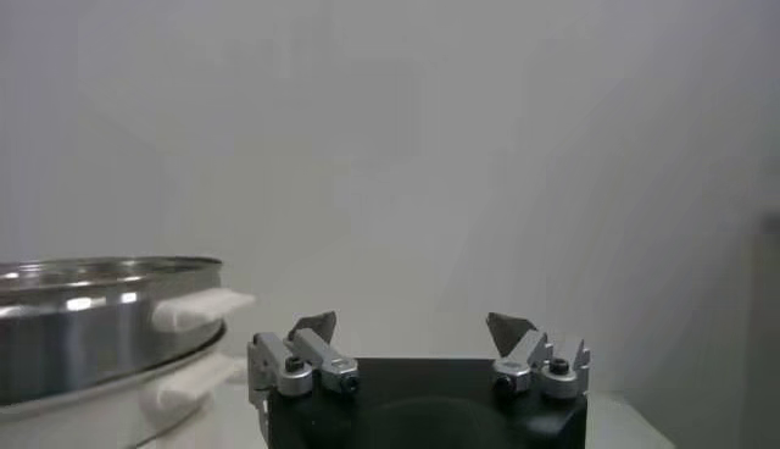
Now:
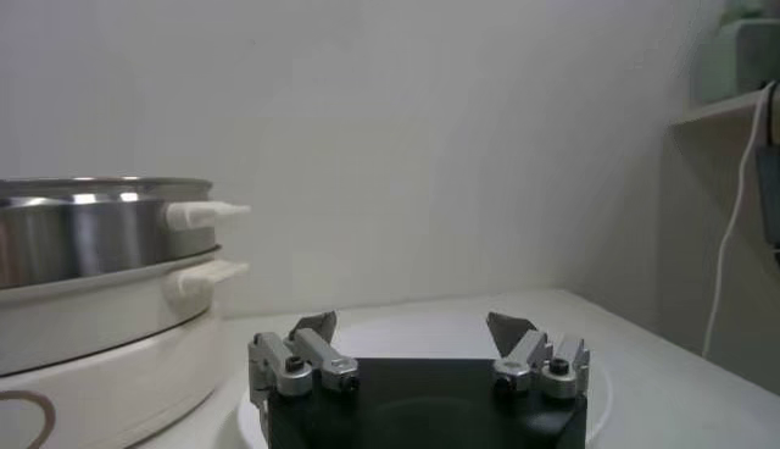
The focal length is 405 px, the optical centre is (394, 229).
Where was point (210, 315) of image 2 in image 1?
[199, 416]
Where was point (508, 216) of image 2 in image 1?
[558, 302]
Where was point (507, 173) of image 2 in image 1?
[560, 254]
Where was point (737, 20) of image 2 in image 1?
out of view
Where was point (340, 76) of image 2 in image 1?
[381, 137]
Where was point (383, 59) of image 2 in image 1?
[428, 121]
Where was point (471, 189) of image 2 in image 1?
[516, 268]
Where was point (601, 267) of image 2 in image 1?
[669, 373]
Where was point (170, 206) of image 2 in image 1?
[158, 306]
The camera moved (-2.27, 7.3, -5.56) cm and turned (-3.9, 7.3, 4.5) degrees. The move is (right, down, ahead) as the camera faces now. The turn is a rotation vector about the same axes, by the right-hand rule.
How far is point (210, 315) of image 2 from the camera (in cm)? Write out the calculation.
Match in image 1: (199, 416)
Lens distortion: small
With the camera's turn undone = (199, 416) rotated by (3.9, -7.3, -4.5) degrees = (154, 412)
Shift in y = 412 - 315 = 97 px
Pixels from centre = 412 - 229 = 183 px
Depth = (focal length * move down - pixels from centre * move ahead) / shift = (405 * 7.3 - 183 * (-5.56)) / 97 = (2956.5 - (-1017.48)) / 97 = 3973.98 / 97 = 41.0 cm
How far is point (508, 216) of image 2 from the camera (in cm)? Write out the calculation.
Match in image 1: (558, 302)
Lens distortion: small
With the camera's turn undone = (558, 302) rotated by (3.9, -7.3, -4.5) degrees = (503, 261)
Shift in y = 261 - 216 = 45 px
Pixels from centre = 261 - 229 = 32 px
Depth = (focal length * move down - pixels from centre * move ahead) / shift = (405 * 7.3 - 32 * (-5.56)) / 45 = (2956.5 - (-177.92)) / 45 = 3134.42 / 45 = 69.7 cm
